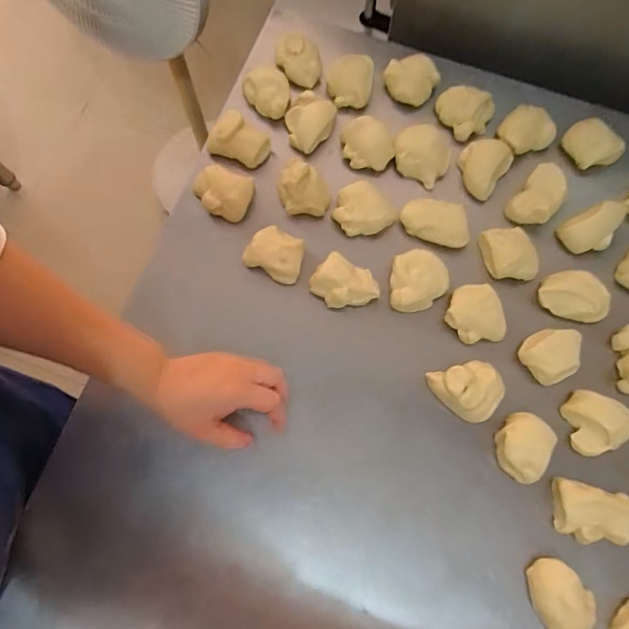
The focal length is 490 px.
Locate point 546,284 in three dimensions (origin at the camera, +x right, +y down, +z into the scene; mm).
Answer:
(263, -34, 559)

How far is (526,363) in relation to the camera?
0.53m

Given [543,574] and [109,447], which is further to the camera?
[109,447]

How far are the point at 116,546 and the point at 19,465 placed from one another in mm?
129

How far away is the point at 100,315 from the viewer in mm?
432

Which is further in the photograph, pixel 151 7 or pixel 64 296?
pixel 151 7

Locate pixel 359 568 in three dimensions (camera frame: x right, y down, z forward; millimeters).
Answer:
(46, 256, 497)

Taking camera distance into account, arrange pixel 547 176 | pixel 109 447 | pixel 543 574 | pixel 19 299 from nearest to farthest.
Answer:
pixel 19 299
pixel 543 574
pixel 109 447
pixel 547 176

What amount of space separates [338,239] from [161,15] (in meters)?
0.48

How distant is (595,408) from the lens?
0.52 meters

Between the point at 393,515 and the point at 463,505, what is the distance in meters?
0.07

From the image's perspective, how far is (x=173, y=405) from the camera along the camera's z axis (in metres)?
0.46

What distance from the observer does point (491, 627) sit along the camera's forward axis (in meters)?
0.48

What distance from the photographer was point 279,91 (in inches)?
24.13

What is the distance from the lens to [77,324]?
42.1 cm

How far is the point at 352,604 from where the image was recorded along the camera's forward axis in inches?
19.03

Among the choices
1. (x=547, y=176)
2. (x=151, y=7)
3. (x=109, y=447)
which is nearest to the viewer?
(x=109, y=447)

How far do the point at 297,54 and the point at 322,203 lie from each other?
209 millimetres

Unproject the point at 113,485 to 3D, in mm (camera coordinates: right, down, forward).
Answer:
(-217, 185, 532)

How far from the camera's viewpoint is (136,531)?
520 millimetres

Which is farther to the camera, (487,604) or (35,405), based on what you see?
(35,405)

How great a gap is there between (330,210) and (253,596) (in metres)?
0.43

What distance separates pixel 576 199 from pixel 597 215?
11.9cm
